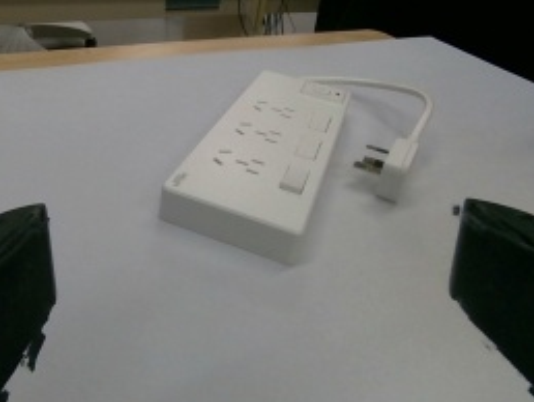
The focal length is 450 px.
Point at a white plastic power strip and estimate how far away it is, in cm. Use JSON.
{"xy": [239, 191], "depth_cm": 26.7}
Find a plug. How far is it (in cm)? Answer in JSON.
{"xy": [392, 168], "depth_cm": 29.8}
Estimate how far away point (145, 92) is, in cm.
41.5
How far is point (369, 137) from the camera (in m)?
0.39
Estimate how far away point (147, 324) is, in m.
0.21
